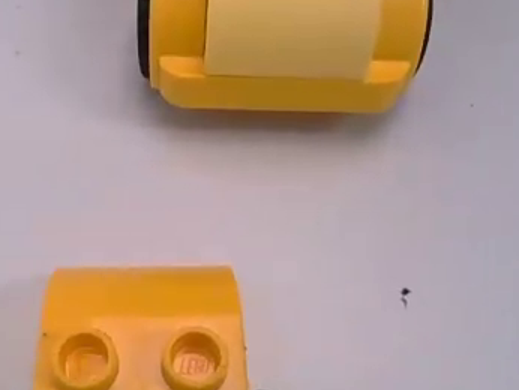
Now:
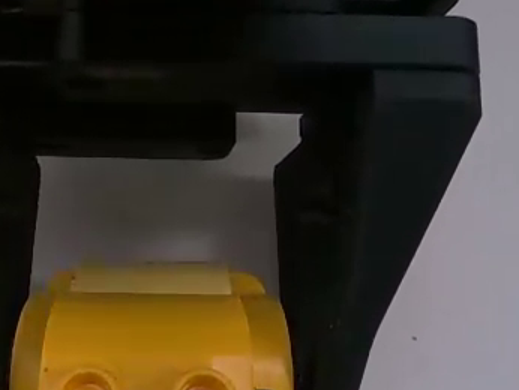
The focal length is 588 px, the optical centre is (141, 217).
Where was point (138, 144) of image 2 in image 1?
out of view
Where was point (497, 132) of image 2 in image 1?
out of view
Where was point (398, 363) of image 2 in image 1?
out of view
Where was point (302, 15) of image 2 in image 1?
out of view
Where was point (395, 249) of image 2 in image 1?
moved
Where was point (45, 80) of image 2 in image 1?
out of view
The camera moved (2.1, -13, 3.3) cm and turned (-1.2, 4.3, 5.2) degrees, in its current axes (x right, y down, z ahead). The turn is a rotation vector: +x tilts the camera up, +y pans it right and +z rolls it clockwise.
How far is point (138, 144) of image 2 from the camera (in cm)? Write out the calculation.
Match in image 1: out of view, so can't triangulate
Depth by eye: about 13.2 cm
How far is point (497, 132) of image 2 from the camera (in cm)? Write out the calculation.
Match in image 1: out of view, so can't triangulate
Depth by eye: about 17.6 cm
